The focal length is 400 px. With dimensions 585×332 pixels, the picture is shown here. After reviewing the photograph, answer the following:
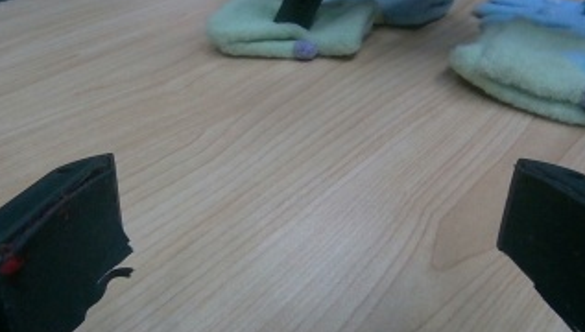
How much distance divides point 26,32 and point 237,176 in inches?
10.95

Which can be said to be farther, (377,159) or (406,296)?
(377,159)

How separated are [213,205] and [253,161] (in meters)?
0.033

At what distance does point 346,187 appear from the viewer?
18.0 centimetres

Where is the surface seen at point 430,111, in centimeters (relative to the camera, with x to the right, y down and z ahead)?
(7.5, -3.0, 22.2)

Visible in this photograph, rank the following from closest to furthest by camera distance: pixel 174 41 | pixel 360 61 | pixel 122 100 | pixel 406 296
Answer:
1. pixel 406 296
2. pixel 122 100
3. pixel 360 61
4. pixel 174 41

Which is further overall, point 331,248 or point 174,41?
point 174,41

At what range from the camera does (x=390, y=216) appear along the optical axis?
0.547 feet

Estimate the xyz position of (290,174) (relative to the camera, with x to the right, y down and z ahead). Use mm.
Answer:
(-1, 4, 187)

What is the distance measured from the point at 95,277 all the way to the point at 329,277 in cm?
8.8

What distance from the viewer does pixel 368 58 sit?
0.271 meters

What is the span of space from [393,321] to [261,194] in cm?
7.5

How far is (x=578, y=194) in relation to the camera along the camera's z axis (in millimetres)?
76

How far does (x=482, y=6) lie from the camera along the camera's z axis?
12.41 inches

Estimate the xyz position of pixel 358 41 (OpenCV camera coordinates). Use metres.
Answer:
(0.044, -0.083, 0.267)

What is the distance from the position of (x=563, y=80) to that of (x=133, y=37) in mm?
289

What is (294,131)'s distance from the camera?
0.695ft

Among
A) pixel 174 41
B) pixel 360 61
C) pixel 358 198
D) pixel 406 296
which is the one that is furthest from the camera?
pixel 174 41

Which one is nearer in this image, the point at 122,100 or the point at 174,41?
the point at 122,100

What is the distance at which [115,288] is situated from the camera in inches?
5.64

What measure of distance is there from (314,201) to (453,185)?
0.203ft

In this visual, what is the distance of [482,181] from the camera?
181 millimetres

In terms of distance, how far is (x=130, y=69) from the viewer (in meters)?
0.272
